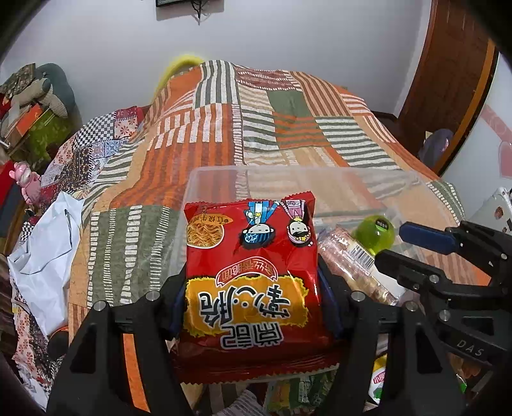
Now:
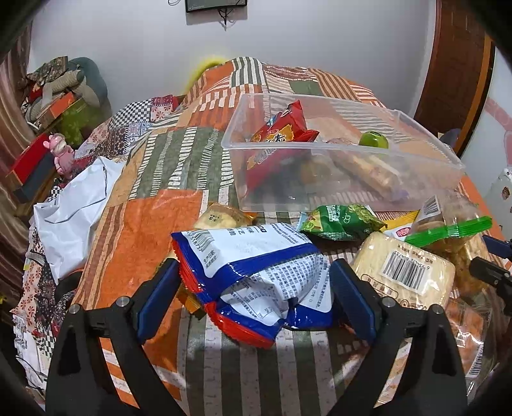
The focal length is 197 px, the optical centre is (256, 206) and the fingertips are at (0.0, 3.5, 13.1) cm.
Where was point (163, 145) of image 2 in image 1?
[107, 234]
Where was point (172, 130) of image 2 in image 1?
[114, 207]
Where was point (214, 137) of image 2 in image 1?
[164, 225]
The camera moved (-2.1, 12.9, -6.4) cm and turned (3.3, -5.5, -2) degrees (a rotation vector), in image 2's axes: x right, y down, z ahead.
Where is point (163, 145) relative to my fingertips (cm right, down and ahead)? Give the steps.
In image 1: (107, 234)
Lens distortion: too large to triangulate
Depth by eye ≈ 26.2 cm
Right of the camera ≈ -14.0 cm
Down from the camera ≈ -9.2 cm
From the fingertips = (right, down, depth) - fingertips = (-14.0, -9.2, 26.2) - (0.0, 3.5, 13.1) = (-14.0, -12.7, 13.1) cm
Is that point where the fingertips would close? no
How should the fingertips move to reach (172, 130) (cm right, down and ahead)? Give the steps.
In image 1: (114, 207)
Lens distortion: too large to triangulate
Depth by eye ≈ 27.7 cm
Right of the camera ≈ -13.5 cm
Down from the camera ≈ -12.2 cm
From the fingertips = (right, down, depth) - fingertips = (-13.5, -12.2, 27.7) - (0.0, 3.5, 13.1) = (-13.5, -15.7, 14.6) cm
Is that point where the fingertips would close? no
